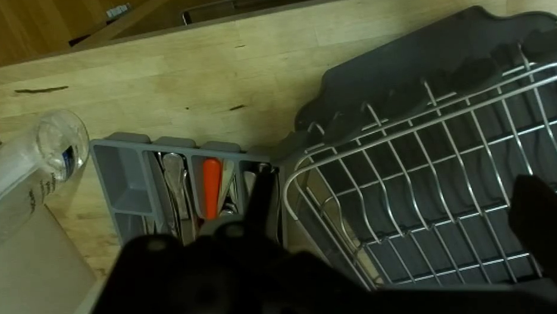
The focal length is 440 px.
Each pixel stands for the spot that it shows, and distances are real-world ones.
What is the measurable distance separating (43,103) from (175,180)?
210 millimetres

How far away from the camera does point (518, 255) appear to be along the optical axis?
519 mm

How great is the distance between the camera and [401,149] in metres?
0.485

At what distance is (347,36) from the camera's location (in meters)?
0.463

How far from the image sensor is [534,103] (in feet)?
1.402

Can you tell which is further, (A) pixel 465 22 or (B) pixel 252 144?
(B) pixel 252 144

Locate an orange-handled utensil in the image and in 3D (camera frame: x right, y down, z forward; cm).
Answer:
(212, 187), at (-8.9, 4.1, 59.8)

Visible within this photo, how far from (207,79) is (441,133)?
11.05 inches

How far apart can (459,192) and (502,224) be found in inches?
2.71

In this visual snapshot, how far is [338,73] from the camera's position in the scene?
1.555 ft

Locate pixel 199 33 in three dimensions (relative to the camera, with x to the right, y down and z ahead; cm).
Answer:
(-9.1, -14.2, 50.6)

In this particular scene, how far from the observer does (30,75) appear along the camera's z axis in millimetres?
596

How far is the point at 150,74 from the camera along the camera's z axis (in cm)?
55.0

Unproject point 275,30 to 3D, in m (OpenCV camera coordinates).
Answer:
(-0.003, -0.140, 0.480)

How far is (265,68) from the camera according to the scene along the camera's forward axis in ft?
1.665

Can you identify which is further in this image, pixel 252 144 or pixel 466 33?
pixel 252 144

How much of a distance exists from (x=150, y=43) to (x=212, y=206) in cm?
22.8
